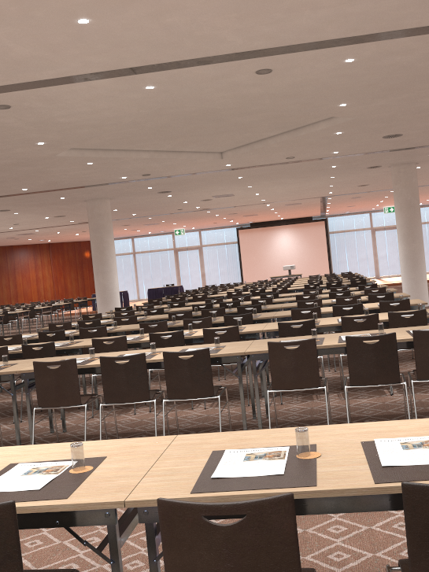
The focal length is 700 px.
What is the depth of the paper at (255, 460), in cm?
287.4
